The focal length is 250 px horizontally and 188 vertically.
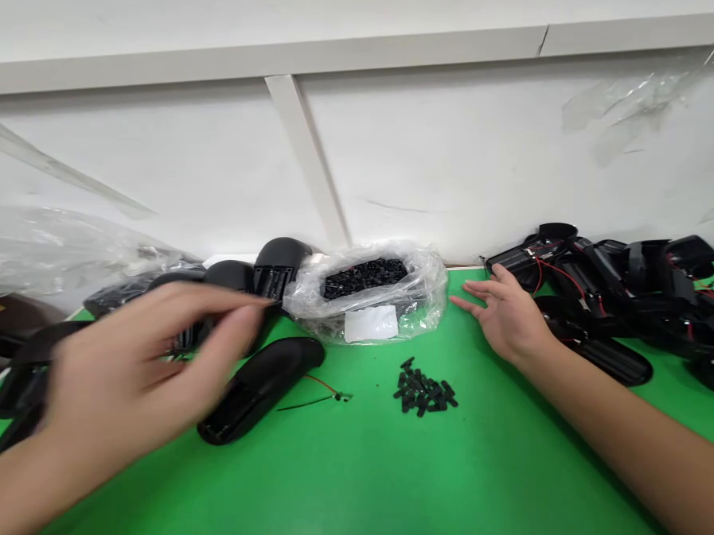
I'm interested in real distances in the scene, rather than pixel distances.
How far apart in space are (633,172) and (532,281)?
0.770 feet

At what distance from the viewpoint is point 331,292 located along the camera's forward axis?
0.362 metres

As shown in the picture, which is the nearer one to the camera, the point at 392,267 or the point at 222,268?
the point at 222,268

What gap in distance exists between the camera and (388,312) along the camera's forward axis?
1.086 ft

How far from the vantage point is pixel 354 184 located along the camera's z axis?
326 mm

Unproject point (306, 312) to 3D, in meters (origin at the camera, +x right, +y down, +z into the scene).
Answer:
(-0.057, 0.070, 0.316)

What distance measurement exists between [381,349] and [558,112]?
1.335 feet

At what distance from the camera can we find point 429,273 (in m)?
0.328

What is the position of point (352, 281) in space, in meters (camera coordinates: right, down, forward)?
(-0.004, 0.028, 0.391)

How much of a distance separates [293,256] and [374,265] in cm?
12.7

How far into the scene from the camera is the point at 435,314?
325 mm

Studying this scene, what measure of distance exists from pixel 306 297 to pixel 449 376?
20.4cm

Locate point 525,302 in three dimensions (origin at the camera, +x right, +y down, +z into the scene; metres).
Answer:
(0.167, 0.047, 0.223)

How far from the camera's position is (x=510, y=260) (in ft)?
1.128

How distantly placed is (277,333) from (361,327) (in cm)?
11.9

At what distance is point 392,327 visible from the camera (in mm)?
325

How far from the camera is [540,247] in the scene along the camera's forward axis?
33.9cm

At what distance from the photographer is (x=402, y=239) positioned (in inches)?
15.73

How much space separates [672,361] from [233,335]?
0.445m

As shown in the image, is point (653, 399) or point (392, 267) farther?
point (392, 267)
